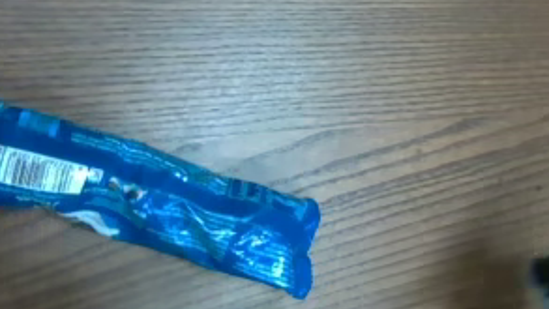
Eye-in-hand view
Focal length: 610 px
Could you estimate how far the point at (x=325, y=184) is from the camera? [centimetres]
37.3 cm
What's the spatial distance between the point at (x=14, y=216) and the point at (x=452, y=238)? [centimetres]
25.9 cm
i need the depth for the point at (x=325, y=156)
[centimetres]
37.4 cm
